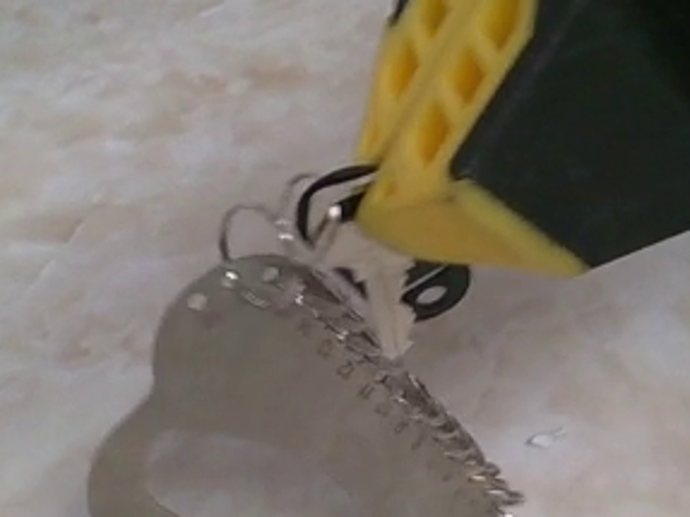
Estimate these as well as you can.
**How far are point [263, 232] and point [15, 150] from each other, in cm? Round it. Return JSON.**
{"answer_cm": 15}

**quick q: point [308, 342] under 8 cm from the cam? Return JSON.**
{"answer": false}

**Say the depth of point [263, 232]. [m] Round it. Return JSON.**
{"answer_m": 0.43}

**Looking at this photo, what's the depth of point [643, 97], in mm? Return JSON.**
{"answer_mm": 139}

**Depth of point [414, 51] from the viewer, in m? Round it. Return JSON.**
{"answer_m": 0.18}

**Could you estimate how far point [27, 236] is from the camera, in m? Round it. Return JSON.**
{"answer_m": 0.44}

